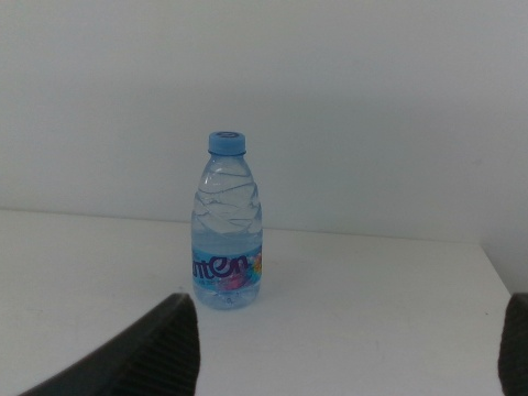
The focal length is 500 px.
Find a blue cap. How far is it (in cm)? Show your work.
Location: (228, 142)
Endpoints: (209, 143), (244, 143)
Apparent size = 244 - 209 = 35 px
Actual size: about 3.0 cm
Depth = focal length * actual size / apparent size = 500 * 3.0 / 35 = 42.9 cm
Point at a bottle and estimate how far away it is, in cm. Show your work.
Location: (228, 232)
Endpoints: (227, 132), (227, 308)
Apparent size = 308 - 132 = 176 px
Actual size: about 16.5 cm
Depth = focal length * actual size / apparent size = 500 * 16.5 / 176 = 46.9 cm
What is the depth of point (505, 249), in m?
0.666
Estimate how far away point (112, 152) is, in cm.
63.2
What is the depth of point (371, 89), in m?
0.597
